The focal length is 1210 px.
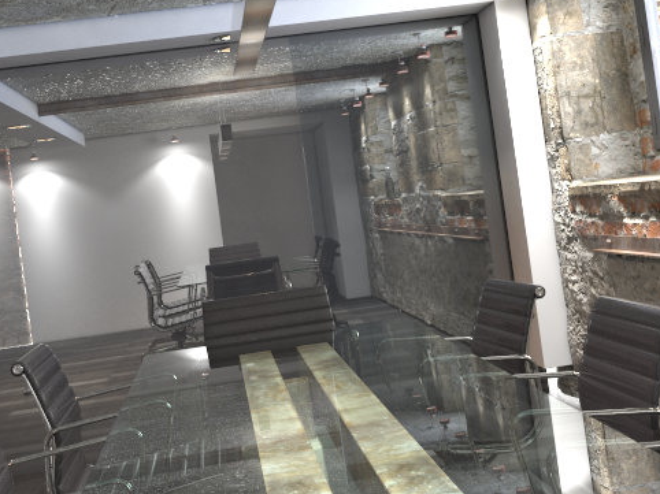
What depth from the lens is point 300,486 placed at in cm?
198

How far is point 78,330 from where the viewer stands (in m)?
6.14

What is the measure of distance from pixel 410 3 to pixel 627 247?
173 centimetres

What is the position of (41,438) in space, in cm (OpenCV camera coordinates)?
(-143, 94, 614)

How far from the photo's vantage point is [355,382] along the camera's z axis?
9.75 feet

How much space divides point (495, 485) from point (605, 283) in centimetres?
358

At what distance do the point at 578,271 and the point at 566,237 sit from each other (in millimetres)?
202

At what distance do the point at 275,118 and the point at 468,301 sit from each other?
1.37 metres

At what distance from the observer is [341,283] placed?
6235mm

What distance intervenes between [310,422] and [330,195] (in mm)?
3739

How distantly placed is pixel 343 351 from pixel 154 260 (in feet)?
8.98

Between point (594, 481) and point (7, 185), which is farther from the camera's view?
point (7, 185)

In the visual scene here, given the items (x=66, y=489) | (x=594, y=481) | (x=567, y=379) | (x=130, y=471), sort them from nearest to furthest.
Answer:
(x=594, y=481) < (x=130, y=471) < (x=66, y=489) < (x=567, y=379)

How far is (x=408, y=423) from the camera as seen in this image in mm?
2371

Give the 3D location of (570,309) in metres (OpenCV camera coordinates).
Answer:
(1.16, 0.30, 5.89)

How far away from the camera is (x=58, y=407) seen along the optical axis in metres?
3.42

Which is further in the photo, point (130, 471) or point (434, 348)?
point (434, 348)

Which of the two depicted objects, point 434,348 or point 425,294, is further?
point 425,294

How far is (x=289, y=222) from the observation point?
20.4 ft

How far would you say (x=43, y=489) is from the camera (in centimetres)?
573

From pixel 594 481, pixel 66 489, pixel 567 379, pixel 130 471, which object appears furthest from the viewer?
pixel 567 379

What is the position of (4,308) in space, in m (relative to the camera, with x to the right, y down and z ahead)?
(-1.61, 0.30, 6.10)

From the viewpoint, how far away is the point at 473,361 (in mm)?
3040
